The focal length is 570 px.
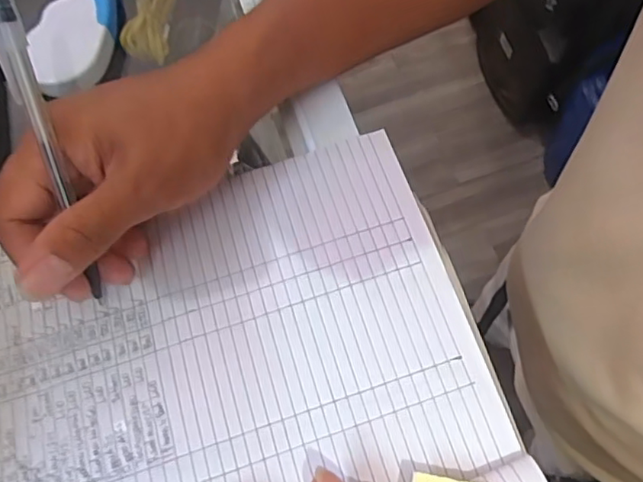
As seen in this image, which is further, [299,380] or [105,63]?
[105,63]

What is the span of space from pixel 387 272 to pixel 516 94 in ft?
4.587

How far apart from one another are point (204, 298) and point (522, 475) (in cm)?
16.6

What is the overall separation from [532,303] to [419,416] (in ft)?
0.434

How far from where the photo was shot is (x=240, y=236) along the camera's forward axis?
299 millimetres

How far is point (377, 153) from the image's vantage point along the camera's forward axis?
315 millimetres

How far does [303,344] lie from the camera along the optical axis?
0.272 metres

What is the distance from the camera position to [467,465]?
0.243 metres

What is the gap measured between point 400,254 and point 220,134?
10.5 centimetres

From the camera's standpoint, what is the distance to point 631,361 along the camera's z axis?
25.0 centimetres

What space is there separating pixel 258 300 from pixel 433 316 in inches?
3.36

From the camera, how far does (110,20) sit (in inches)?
14.04

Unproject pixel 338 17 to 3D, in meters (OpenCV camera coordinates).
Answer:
(0.009, -0.119, 0.307)

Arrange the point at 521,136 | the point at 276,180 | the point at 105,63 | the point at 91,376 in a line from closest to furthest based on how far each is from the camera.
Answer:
the point at 91,376, the point at 276,180, the point at 105,63, the point at 521,136

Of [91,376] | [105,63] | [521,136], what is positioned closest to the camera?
[91,376]

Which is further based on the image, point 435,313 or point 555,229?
point 555,229

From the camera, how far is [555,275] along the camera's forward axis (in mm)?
313

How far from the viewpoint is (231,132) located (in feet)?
0.945

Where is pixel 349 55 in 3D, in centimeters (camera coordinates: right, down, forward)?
(1.6, -10.4, 32.3)

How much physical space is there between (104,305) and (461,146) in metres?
1.349

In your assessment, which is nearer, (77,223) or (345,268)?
(77,223)

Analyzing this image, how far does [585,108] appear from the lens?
1.213m

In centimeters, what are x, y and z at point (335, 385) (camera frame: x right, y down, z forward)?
(0.7, 6.6, 26.2)
